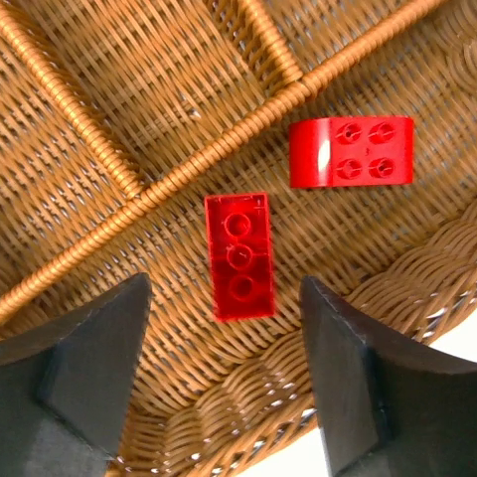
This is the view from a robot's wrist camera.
Pushing the wicker tray at pixel 74,123 from its right side in the image, would it travel toward the middle or the edge of the photo? -> the edge
With x increasing rightward, is the step dx from the wicker tray at pixel 74,123 to the image centre positive? -> yes
